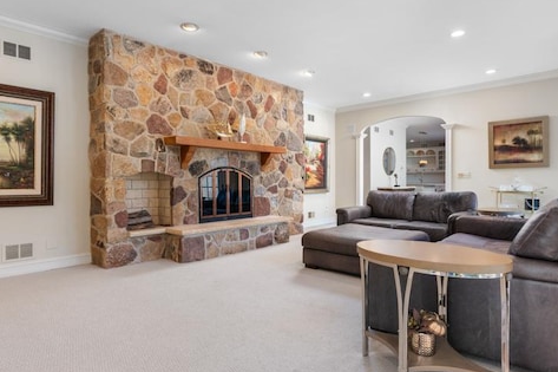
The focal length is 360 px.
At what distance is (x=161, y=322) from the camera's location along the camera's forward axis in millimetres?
2701

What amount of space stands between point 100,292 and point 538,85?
7057mm

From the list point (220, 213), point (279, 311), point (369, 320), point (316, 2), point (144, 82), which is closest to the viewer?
point (369, 320)

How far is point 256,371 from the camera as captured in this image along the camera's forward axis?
2052mm

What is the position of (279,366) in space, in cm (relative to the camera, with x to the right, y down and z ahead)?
(0, 104, 211)

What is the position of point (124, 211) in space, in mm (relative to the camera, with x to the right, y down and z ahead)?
(-1898, 317, 4387)

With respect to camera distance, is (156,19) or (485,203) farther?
(485,203)

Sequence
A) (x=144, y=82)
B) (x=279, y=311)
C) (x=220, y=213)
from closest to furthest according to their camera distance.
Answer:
1. (x=279, y=311)
2. (x=144, y=82)
3. (x=220, y=213)

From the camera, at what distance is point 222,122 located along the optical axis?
5563mm

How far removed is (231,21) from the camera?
404 centimetres

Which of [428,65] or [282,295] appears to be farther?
[428,65]

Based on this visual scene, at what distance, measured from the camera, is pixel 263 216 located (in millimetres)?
6154

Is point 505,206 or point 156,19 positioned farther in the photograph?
point 505,206

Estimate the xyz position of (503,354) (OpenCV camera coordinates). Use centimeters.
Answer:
(104, 79, 175)

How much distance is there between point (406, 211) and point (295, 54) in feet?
9.41

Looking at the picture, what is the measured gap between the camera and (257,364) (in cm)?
213

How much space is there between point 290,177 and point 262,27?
3.11 m

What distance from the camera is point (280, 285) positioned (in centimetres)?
370

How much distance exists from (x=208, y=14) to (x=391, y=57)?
106 inches

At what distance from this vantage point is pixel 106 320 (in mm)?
2726

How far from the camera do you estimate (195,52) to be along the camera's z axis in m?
5.01

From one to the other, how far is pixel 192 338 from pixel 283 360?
672 millimetres

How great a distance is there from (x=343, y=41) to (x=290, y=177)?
279 centimetres
